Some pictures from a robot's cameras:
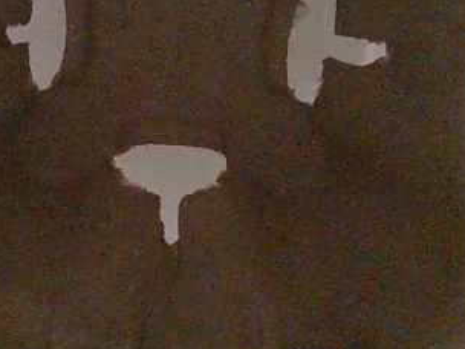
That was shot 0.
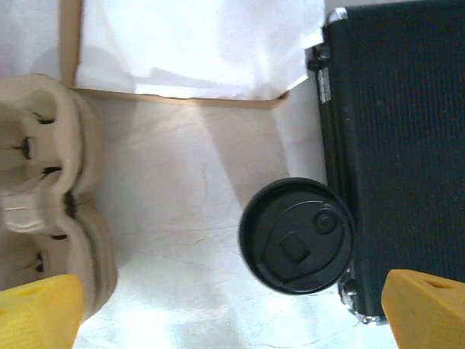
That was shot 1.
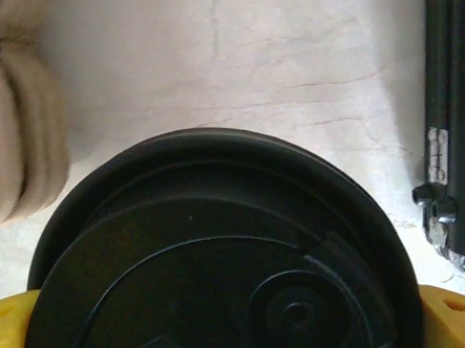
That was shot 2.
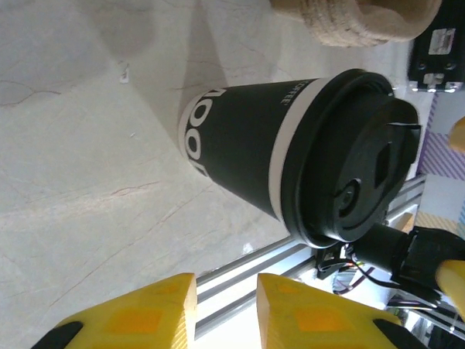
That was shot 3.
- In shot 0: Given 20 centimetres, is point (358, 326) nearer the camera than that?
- Yes
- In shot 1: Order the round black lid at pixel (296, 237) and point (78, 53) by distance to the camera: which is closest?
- Going with the round black lid at pixel (296, 237).
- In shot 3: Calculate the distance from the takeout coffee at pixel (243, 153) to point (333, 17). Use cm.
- They're about 11.2 centimetres apart.
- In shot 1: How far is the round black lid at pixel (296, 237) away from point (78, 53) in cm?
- ~26.6 centimetres
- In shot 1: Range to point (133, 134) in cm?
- The camera is 33.0 centimetres from point (133, 134).
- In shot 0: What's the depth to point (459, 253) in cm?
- 8.7 centimetres.
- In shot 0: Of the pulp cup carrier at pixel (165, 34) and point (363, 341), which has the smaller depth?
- Point (363, 341) is nearer.
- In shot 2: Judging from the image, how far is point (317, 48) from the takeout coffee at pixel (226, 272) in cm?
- My estimate is 22.9 centimetres.
